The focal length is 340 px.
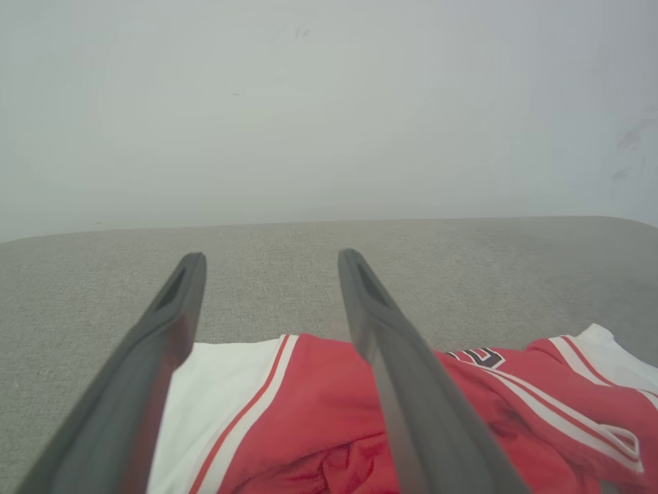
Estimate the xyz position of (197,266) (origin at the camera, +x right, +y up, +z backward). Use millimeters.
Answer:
(-38, -6, -93)

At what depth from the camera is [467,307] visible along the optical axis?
35.1 cm

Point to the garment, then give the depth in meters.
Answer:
[317, 426], 0.189 meters

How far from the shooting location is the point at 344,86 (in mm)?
562

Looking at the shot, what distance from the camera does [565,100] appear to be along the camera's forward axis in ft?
2.21

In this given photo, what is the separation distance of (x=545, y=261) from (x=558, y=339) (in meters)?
0.17

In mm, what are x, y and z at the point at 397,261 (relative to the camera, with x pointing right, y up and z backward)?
(80, -17, -412)

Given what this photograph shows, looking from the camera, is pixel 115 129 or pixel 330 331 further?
pixel 115 129

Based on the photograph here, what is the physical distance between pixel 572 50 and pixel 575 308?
0.53 meters

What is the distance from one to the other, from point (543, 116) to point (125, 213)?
0.82 m

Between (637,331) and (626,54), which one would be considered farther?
(626,54)

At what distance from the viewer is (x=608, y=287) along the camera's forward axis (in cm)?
40.8

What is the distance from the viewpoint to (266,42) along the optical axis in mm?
502

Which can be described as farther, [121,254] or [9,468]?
[121,254]

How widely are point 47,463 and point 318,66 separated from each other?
0.59 metres

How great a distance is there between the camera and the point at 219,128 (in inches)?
21.66

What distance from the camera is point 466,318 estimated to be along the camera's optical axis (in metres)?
0.34

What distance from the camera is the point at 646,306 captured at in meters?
0.39
